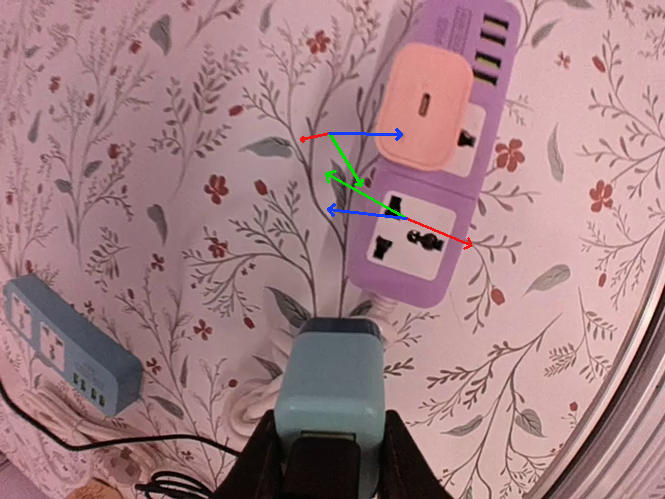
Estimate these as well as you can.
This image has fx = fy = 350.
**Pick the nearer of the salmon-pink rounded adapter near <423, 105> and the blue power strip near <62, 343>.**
the salmon-pink rounded adapter

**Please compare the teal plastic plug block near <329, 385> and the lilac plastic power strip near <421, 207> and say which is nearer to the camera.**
the teal plastic plug block

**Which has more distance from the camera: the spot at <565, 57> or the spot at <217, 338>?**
the spot at <217, 338>

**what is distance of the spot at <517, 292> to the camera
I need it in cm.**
17.9 centimeters

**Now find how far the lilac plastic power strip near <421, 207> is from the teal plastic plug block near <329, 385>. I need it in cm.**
9.8 centimeters

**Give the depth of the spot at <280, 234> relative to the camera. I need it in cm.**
20.1 centimeters

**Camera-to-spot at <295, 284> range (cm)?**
20.4 centimeters

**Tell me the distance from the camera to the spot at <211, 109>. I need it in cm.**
19.8 centimeters

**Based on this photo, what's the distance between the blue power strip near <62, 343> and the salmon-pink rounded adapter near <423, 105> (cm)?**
29.3 centimeters

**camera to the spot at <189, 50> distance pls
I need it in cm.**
19.5 centimeters

